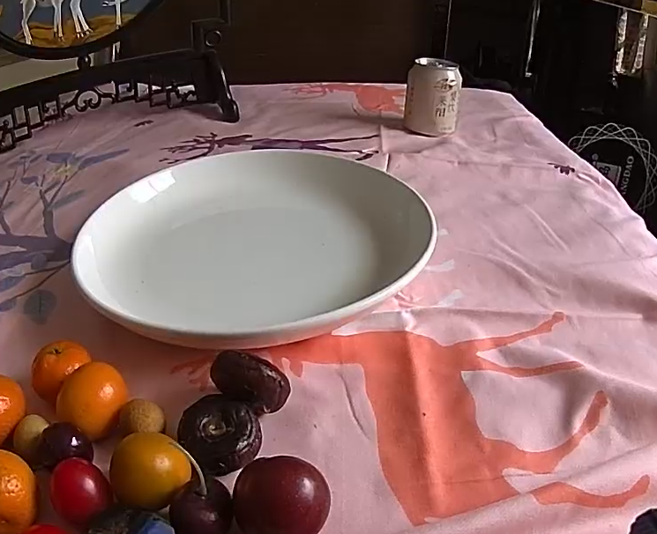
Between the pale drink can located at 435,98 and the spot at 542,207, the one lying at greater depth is the pale drink can located at 435,98.
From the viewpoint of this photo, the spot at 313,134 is 623 mm away.
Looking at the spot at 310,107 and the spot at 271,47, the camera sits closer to the spot at 310,107.
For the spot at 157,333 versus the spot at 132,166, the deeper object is the spot at 132,166.
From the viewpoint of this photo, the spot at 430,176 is 515 mm away.
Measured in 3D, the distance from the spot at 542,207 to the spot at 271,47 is 1039 mm.
